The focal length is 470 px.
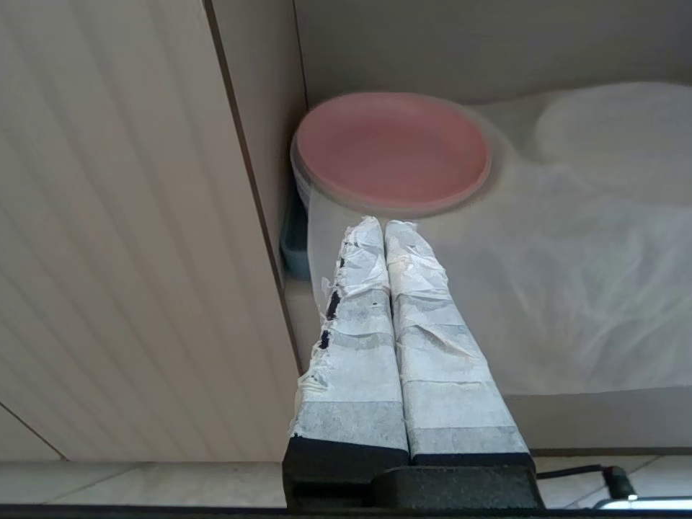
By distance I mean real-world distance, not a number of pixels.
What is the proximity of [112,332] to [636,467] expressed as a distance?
75.4 cm

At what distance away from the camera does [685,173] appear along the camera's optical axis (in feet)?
1.482

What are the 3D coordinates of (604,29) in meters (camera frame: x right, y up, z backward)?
(0.328, 0.292, -0.590)

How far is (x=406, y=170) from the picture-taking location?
0.476 m

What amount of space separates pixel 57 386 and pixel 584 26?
0.778 meters

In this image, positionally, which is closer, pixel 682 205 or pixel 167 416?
pixel 682 205

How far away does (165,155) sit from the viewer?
325mm

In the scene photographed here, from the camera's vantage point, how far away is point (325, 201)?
445mm

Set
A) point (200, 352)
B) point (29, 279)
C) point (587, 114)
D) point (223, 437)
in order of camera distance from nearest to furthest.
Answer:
point (29, 279) < point (200, 352) < point (587, 114) < point (223, 437)

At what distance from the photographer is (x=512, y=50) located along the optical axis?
2.016ft

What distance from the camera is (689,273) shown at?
0.424 metres

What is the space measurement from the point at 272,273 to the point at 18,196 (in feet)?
0.667

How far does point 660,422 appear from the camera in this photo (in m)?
0.610

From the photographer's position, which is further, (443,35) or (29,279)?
(443,35)

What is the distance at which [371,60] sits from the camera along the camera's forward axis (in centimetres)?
64.3

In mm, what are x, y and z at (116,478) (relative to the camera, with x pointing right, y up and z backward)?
(-348, -333, -691)

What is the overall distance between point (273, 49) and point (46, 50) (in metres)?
0.213
